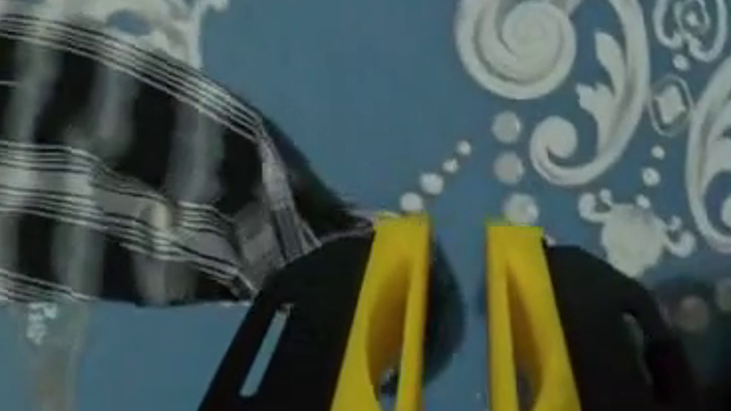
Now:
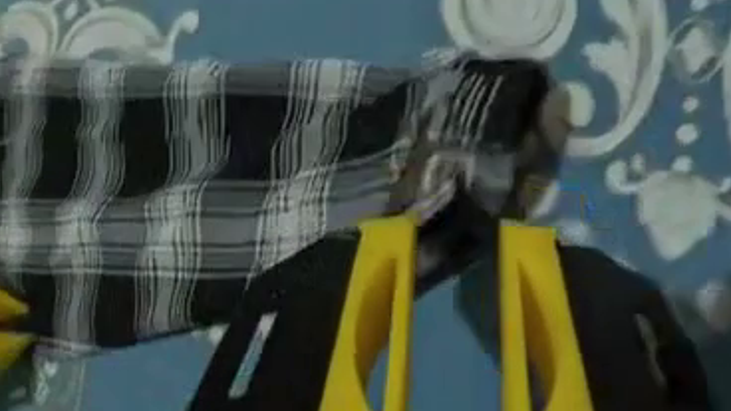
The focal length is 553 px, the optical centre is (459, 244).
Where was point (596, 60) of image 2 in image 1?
[585, 101]
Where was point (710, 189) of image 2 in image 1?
[662, 226]
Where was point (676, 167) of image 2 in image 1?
[637, 203]
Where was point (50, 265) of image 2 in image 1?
[54, 211]
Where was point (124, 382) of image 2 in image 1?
[128, 336]
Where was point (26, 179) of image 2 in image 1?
[34, 125]
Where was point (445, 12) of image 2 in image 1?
[459, 39]
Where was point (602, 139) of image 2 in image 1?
[579, 172]
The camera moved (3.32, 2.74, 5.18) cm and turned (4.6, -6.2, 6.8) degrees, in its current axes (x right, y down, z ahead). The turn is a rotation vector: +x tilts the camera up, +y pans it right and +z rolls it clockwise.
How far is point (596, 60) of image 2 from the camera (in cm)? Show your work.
In image 1: (585, 101)
Lens distortion: too large to triangulate
Depth by eye ≈ 30.6 cm
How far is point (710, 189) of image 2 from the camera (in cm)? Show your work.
In image 1: (662, 226)
Lens distortion: too large to triangulate
Depth by eye ≈ 28.8 cm
